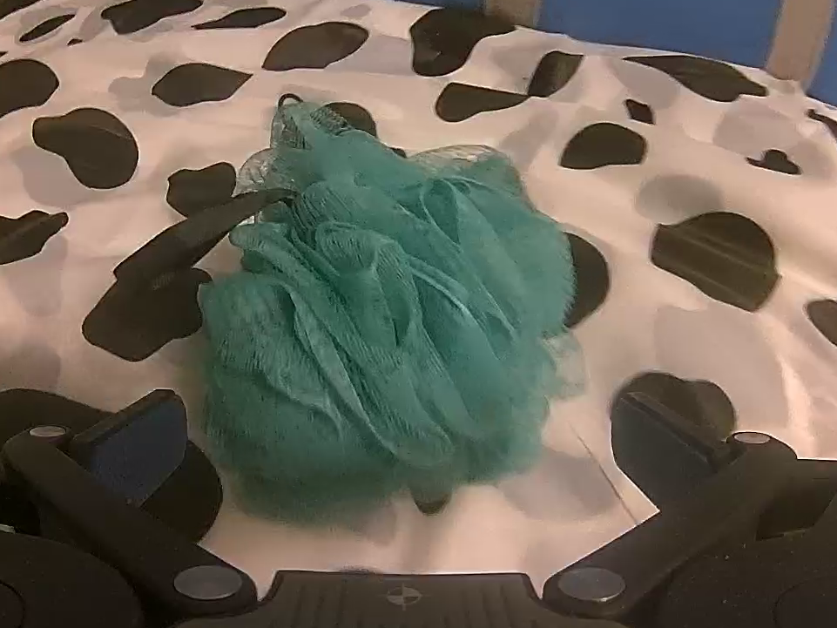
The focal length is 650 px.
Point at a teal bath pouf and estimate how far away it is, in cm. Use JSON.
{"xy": [385, 322], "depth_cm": 16.3}
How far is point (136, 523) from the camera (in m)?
0.066
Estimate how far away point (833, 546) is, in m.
0.055
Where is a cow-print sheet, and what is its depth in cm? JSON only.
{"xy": [802, 263], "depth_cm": 28.8}
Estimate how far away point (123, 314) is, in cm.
27.2
